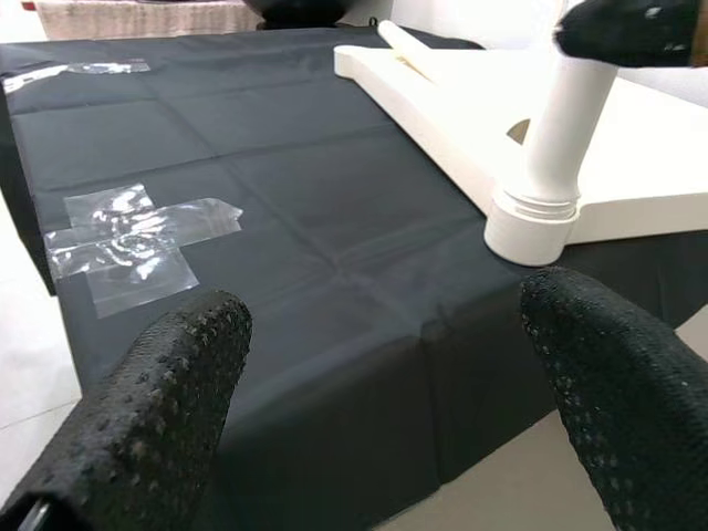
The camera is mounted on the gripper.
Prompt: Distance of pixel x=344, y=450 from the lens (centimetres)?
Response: 22.2 cm

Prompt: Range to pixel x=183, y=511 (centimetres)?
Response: 6.6 cm

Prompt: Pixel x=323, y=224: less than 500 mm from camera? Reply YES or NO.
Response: YES

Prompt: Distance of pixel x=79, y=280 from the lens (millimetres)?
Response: 262 mm

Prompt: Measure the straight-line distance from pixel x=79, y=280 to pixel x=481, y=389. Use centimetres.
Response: 24.7 cm

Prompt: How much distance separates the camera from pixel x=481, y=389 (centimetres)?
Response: 26.8 cm

